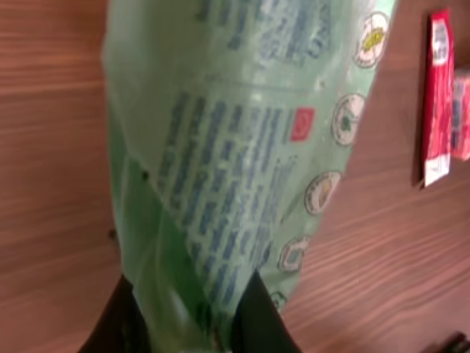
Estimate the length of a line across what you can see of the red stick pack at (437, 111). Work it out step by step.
Real size ~ 14.6 cm
Opposite edges: (435, 180), (441, 12)
Size in pixels = sqrt((441 - 435)**2 + (180 - 12)**2) = 168 px
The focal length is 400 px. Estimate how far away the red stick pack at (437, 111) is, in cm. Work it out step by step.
Depth = focal length * real size / size in pixels = 400 * 14.6 / 168 = 34.8 cm
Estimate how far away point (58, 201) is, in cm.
18.0
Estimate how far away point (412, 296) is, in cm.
40.2
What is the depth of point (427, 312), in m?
0.433
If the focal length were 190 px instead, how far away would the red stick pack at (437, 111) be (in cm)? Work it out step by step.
Depth = focal length * real size / size in pixels = 190 * 14.6 / 168 = 16.5 cm
